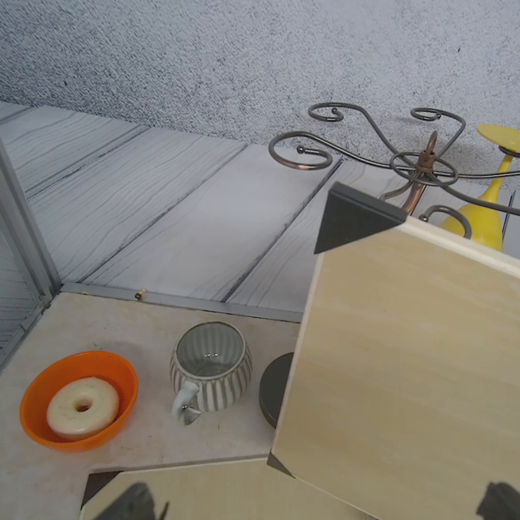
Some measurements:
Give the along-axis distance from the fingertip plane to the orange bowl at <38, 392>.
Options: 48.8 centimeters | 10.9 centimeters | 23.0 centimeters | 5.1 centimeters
23.0 centimeters
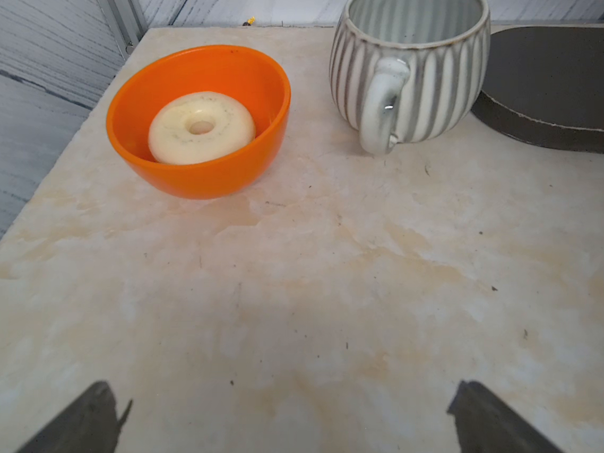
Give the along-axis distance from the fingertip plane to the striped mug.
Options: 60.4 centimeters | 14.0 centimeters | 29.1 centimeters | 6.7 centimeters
14.0 centimeters
